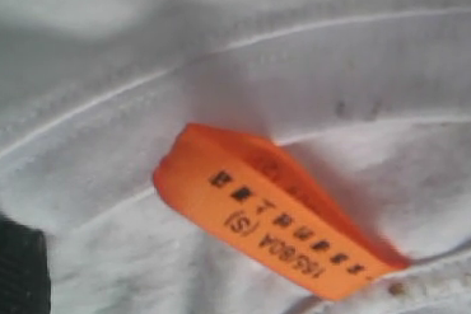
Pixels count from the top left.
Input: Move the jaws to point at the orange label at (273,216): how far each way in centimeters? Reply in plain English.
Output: Centering the claw on the orange label at (273,216) means moving it 0.3 centimetres to the left and 1.6 centimetres up.
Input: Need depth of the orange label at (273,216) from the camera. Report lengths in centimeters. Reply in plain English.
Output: In camera coordinates, the orange label at (273,216) has a depth of 10.3 centimetres.
